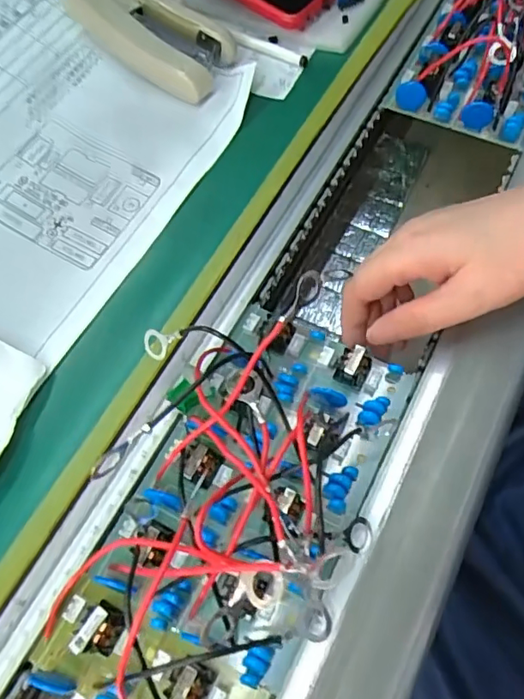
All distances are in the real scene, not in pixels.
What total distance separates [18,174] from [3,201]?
2.0 cm

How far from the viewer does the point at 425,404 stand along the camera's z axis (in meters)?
0.269

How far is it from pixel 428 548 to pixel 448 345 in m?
0.103

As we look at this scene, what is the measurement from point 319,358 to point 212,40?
0.235 m

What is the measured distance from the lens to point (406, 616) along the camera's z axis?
0.231 meters

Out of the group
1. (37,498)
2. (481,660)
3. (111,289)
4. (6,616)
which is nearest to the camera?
(6,616)

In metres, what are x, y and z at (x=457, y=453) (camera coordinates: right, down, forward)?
(0.094, 0.049, 0.255)

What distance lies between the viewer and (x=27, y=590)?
24.8 cm

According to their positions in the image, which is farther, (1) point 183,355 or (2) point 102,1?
(2) point 102,1

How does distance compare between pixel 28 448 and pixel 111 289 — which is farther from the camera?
pixel 111 289

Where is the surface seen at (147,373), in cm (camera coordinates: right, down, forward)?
(-5.6, 1.1, 26.6)

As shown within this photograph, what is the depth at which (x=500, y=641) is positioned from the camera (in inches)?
13.53

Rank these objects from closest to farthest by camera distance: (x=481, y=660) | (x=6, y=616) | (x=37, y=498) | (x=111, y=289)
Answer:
(x=6, y=616)
(x=37, y=498)
(x=111, y=289)
(x=481, y=660)

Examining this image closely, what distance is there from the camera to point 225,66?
1.215 ft

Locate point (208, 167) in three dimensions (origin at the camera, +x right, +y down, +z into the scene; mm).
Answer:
(-34, -118, 341)

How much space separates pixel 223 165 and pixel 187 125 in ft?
0.135

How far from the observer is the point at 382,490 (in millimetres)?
257

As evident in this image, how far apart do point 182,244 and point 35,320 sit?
9.2 cm

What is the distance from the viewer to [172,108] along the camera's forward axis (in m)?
0.359

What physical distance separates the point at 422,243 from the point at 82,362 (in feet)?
0.614

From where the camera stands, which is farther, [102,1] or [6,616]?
[102,1]

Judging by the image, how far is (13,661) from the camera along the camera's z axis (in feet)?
0.804

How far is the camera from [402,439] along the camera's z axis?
0.265 m
